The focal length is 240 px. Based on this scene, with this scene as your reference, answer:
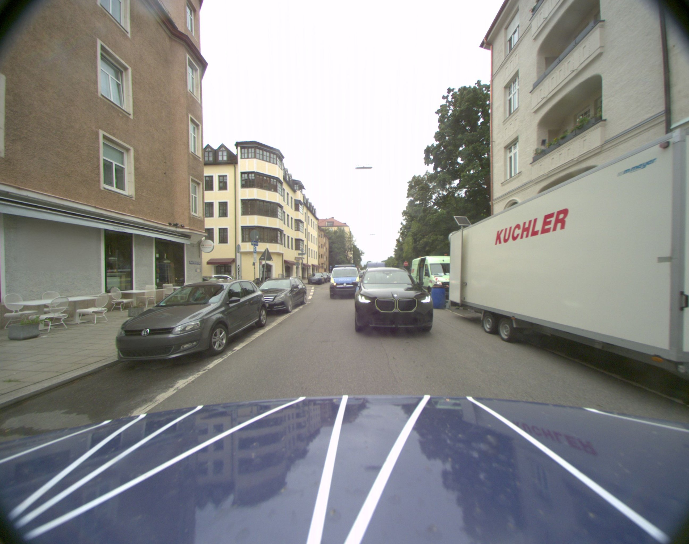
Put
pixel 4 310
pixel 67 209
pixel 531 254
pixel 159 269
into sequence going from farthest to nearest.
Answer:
pixel 159 269 > pixel 67 209 > pixel 4 310 > pixel 531 254

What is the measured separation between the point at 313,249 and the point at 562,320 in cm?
5186

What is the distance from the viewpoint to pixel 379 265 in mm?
22768

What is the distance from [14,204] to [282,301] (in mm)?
7787

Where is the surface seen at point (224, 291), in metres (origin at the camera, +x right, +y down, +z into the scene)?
(-2.82, 0.39, 5.63)

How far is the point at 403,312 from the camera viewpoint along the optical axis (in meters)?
5.55

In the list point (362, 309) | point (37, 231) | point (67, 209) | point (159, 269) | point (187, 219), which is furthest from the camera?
point (159, 269)

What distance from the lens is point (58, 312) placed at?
248 inches

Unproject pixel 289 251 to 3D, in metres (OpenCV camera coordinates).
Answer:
(-8.32, -3.41, 35.99)

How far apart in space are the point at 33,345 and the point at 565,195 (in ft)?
36.7

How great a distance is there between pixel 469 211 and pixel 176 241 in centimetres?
2857

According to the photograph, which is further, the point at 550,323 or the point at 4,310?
the point at 4,310

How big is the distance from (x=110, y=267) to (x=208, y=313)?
8724mm

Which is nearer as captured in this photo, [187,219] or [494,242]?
[494,242]

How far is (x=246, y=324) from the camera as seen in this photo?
6011 mm

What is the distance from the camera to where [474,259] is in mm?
6632

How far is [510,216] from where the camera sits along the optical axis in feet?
16.4

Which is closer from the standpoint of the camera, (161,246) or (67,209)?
(67,209)

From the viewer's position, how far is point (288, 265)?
121 ft

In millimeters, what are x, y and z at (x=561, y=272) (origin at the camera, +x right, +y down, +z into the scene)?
(3314, -33, 3728)

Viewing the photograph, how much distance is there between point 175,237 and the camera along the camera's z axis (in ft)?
40.3

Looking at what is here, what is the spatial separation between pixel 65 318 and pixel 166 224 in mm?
6078

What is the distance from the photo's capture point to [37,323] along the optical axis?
229 inches
